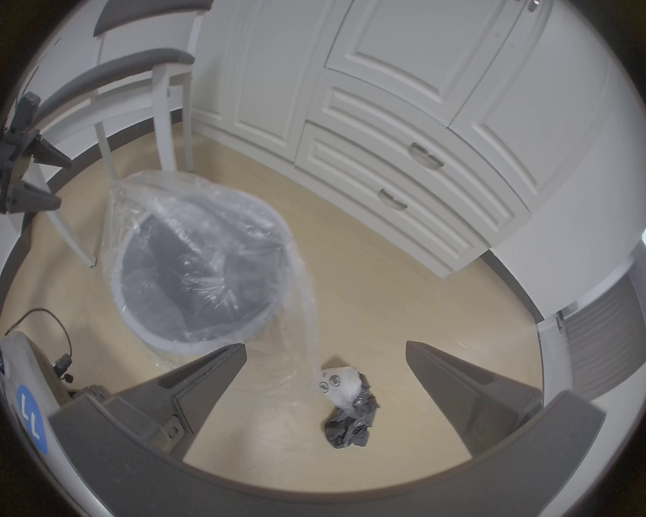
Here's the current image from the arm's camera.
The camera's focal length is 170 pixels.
<question>Does the spot at pixel (353, 317) fall at a range of less than 80 cm from the camera? Reply YES or NO.</question>
<answer>YES.</answer>
<question>Is the spot at pixel (383, 134) farther from the camera than the spot at pixel (318, 139)? Reply YES or NO.</question>
<answer>NO.</answer>
<question>Compute the depth of the spot at pixel (325, 138) in camera coordinates. Use centimeters.</question>
<answer>52.2</answer>
